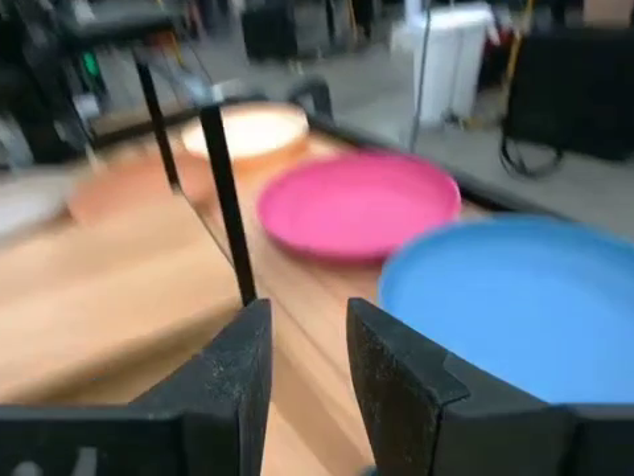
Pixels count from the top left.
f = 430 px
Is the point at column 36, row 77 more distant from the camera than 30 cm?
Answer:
Yes
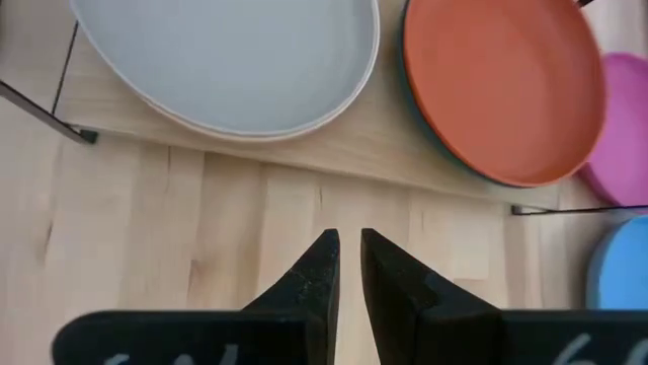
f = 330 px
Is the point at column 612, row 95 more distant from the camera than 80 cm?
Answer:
No
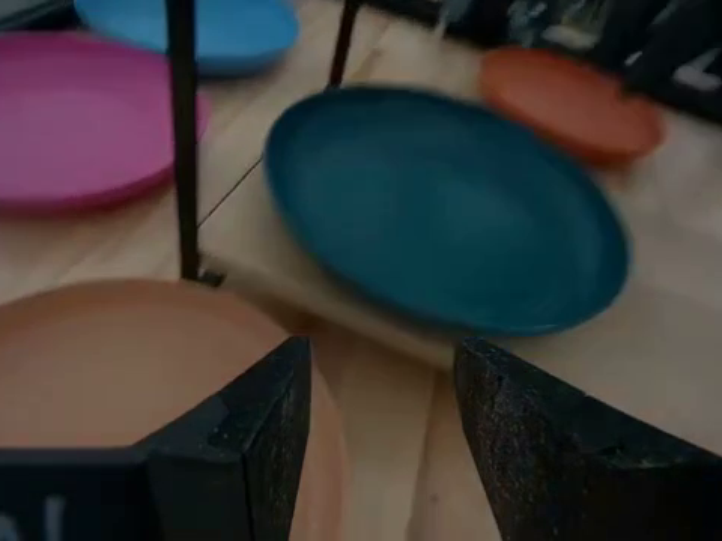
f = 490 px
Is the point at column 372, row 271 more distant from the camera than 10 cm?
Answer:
Yes
